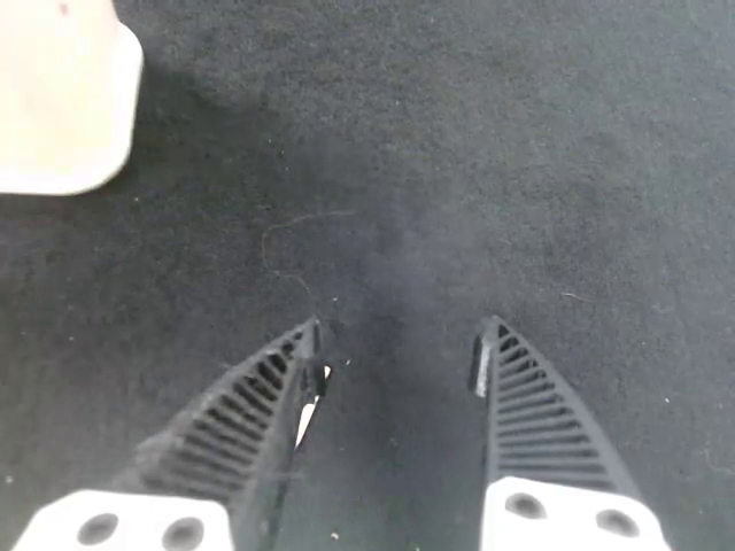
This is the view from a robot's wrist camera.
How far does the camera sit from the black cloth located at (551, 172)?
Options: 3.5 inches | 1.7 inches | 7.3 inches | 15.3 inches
7.3 inches
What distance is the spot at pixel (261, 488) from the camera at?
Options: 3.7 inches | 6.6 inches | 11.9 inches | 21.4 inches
3.7 inches
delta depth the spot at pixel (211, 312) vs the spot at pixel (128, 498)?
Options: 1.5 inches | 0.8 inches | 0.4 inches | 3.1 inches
3.1 inches
